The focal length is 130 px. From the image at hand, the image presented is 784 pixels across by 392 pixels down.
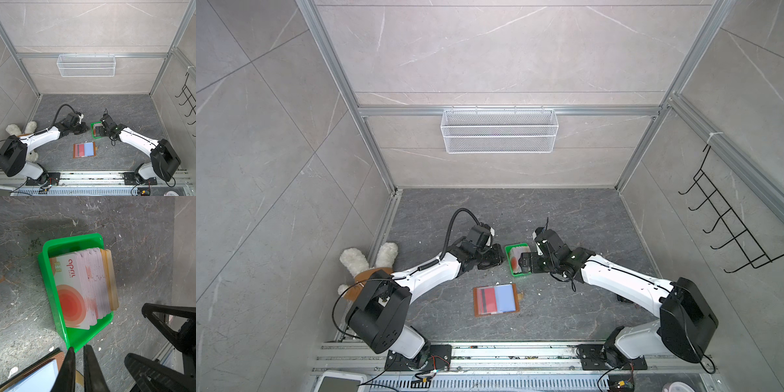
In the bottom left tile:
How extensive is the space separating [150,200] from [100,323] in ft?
1.209

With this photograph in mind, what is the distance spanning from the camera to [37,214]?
0.148m

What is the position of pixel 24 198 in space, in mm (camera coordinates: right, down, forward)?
(-87, -106, 135)

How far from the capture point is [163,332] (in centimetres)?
21.7

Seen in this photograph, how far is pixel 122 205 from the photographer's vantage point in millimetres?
279

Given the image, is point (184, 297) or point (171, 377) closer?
point (171, 377)

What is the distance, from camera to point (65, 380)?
0.216 feet

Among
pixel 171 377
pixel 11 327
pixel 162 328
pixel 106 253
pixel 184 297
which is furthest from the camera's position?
pixel 184 297

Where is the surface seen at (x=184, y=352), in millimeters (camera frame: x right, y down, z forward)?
(120, 76, 214)

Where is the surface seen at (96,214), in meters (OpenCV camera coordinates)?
(-0.004, -0.134, 0.224)

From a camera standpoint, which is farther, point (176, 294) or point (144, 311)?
point (176, 294)

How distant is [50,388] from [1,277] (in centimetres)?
15.6

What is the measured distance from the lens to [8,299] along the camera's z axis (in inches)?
5.47

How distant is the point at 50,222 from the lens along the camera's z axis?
0.536 feet

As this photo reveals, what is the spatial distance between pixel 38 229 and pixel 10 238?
0.118 ft

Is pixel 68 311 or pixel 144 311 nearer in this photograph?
pixel 68 311

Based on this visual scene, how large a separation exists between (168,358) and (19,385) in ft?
2.041

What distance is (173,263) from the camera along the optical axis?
593mm

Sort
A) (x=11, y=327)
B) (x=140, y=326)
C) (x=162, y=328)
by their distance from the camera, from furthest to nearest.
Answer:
(x=140, y=326) → (x=162, y=328) → (x=11, y=327)

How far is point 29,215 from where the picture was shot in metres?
0.142

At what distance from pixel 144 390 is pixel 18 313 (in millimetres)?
149

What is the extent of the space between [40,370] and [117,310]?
0.622 ft

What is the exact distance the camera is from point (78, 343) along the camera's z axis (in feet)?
0.585
